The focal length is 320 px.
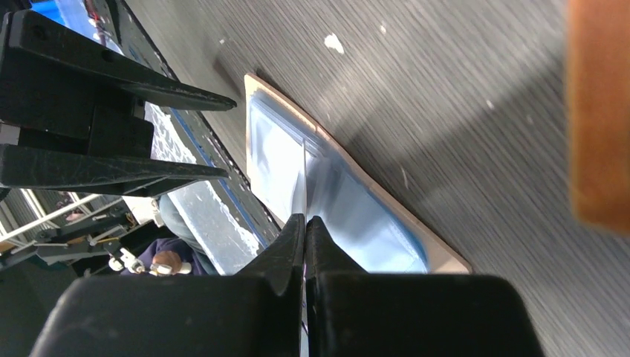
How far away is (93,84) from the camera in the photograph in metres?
0.21

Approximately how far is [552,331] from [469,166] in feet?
0.23

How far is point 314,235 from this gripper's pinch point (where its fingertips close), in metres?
0.04

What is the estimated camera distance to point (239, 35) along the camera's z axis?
0.19m

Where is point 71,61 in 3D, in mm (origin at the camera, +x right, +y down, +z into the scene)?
(-138, -70, 184)

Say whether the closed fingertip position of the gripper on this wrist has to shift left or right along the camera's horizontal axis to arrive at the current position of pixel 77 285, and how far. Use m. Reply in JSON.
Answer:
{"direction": "left", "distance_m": 0.022}

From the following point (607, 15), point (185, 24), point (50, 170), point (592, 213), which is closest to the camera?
point (607, 15)

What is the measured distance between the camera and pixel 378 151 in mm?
145

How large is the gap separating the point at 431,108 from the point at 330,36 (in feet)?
0.17

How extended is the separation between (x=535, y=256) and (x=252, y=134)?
0.16 metres

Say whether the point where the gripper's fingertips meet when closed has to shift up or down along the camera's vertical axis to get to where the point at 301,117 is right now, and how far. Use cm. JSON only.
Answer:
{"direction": "up", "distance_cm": 5.4}

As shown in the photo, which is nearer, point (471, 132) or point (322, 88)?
point (471, 132)

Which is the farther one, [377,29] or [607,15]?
[377,29]

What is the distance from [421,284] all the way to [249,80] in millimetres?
188

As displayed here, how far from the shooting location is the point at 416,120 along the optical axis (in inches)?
4.76

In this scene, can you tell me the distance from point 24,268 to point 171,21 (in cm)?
425.7

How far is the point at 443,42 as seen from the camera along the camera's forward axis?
0.10 metres

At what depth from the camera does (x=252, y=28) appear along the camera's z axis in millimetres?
174

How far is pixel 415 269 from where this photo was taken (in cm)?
15.0

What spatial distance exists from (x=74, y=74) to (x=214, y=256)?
56.4cm

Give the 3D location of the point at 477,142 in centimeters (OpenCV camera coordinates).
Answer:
(5.5, -1.3, 10.6)

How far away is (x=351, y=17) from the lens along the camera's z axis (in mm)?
121

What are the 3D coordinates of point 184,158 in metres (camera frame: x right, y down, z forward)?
(-0.179, -0.034, 0.454)

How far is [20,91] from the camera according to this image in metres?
0.17

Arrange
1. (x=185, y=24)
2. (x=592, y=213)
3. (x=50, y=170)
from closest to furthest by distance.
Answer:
(x=592, y=213), (x=50, y=170), (x=185, y=24)

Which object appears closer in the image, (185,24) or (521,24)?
(521,24)

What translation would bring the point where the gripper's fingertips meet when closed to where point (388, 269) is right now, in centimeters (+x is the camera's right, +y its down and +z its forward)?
(4.2, 2.6, 1.3)
